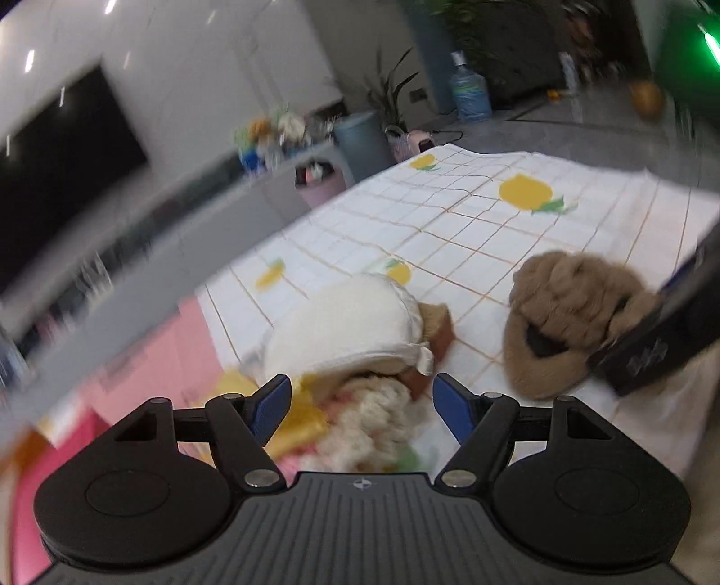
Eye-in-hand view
From where this photo was taken, how far away is the spot at pixel [436, 314]? -> Around 0.23 m.
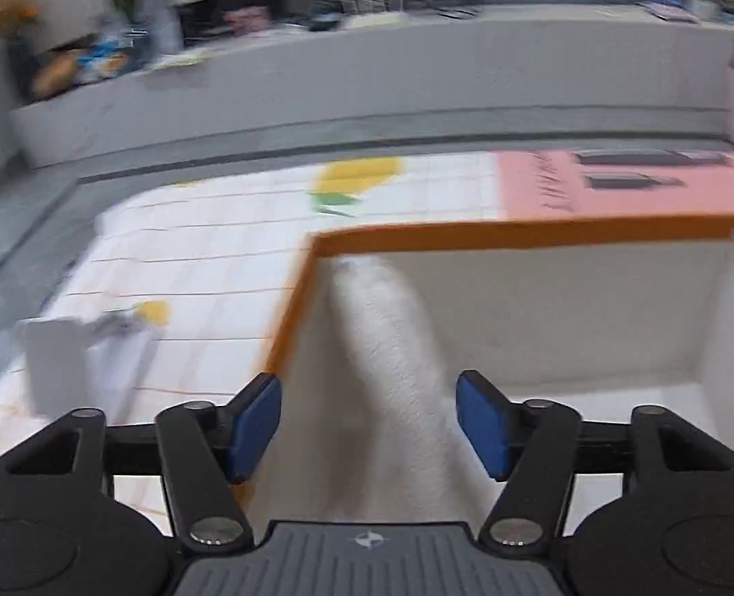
From where this photo was taken, how far away is the spot at pixel [589, 178]? -> Around 0.42 m.
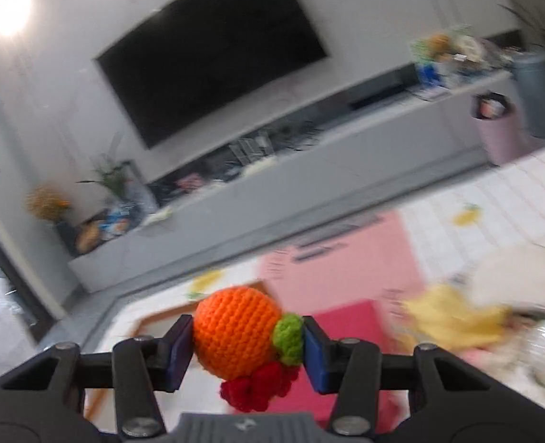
From where this photo was taken, how far away is the spot at pixel [444, 156]? -> Around 1.64 m.
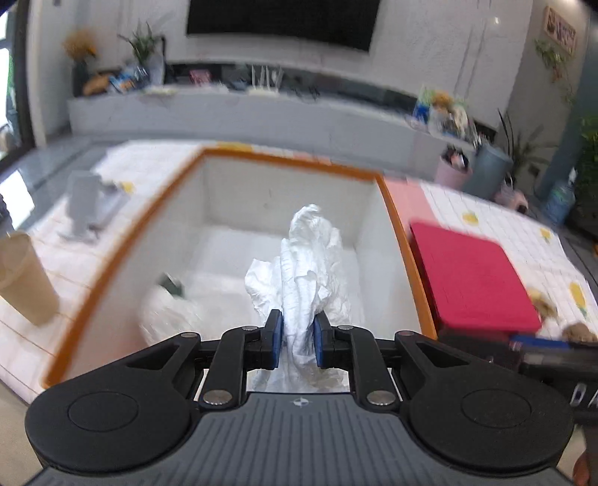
From where this photo was taken, how far away is the spot at pixel [539, 263]? -> Around 0.45 m.
